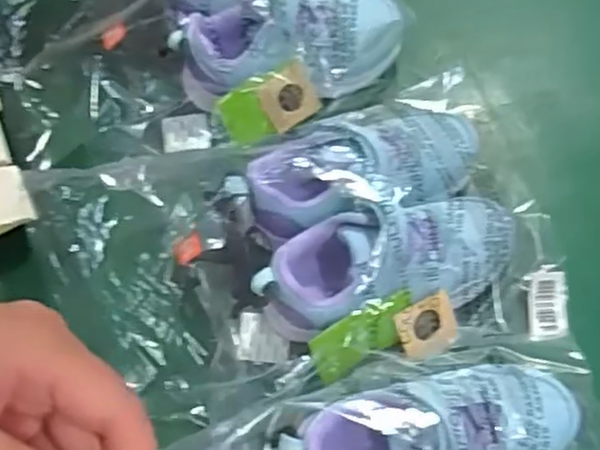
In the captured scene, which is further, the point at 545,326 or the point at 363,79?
the point at 363,79

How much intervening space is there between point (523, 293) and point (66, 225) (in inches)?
12.59

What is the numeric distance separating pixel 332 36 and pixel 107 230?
9.64 inches

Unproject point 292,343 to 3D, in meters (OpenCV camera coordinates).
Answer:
(-0.005, 0.087, 0.485)

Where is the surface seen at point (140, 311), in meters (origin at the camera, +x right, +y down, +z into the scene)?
(-0.101, 0.056, 0.432)

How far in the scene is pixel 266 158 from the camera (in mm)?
474

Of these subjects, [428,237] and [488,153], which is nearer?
[428,237]

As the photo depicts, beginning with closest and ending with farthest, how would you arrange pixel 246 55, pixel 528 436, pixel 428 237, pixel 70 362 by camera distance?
pixel 70 362 → pixel 528 436 → pixel 428 237 → pixel 246 55

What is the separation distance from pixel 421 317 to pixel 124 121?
0.882ft

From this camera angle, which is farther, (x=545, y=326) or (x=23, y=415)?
(x=545, y=326)

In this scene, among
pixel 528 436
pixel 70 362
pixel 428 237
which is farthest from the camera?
pixel 428 237

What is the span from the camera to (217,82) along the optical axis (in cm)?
53.8

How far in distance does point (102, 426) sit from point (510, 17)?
0.56 m

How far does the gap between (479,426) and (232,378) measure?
15.7 centimetres

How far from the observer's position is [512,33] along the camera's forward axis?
0.63m

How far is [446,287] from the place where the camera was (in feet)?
1.51

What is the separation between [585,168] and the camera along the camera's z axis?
1.789 ft

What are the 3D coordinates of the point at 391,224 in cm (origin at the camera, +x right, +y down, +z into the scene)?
(5.9, 0.0, 42.8)

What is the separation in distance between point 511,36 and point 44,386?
54.7cm

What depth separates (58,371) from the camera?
224mm

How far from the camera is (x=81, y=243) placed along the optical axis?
0.42m

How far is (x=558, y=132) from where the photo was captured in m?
0.56

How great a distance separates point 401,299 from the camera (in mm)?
442
